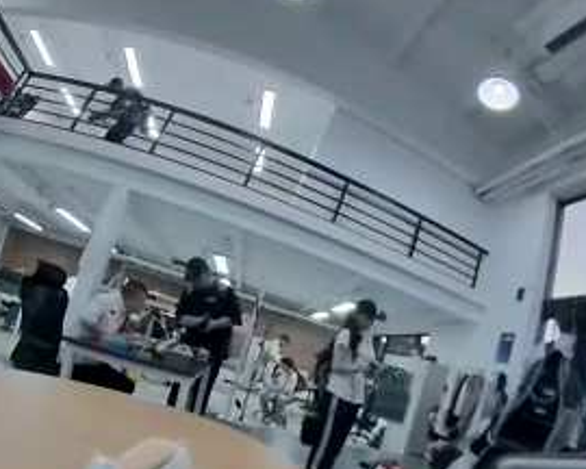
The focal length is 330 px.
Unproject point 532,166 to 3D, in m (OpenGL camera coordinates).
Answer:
(3.369, 1.254, -4.190)

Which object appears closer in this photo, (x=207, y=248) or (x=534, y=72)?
(x=534, y=72)

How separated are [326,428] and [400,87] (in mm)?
5177

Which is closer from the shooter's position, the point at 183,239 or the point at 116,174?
the point at 116,174

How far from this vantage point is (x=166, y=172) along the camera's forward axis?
3.975 metres

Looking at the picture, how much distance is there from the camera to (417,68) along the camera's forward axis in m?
4.905

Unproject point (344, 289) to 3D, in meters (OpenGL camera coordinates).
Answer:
(0.846, -0.911, -5.495)

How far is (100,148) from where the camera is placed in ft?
12.886

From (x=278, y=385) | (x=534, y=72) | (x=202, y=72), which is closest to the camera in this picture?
(x=534, y=72)

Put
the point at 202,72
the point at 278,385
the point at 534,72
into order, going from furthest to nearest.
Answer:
1. the point at 202,72
2. the point at 278,385
3. the point at 534,72

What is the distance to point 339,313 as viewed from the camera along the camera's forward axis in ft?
22.218

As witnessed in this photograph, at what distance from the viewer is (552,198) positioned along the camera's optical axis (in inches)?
164.90

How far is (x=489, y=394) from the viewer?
10.300 ft

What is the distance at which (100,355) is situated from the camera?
1.713m

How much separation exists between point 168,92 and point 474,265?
6.531 m

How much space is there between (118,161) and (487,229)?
18.221 ft

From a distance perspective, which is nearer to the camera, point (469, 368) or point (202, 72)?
point (469, 368)

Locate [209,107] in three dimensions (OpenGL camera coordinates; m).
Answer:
(-1.666, 2.533, -6.880)

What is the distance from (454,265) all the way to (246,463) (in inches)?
201.06

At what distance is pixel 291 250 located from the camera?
14.949 feet

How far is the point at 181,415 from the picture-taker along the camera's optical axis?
84.8cm

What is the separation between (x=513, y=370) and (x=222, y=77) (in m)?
6.585

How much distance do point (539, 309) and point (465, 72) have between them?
3619mm
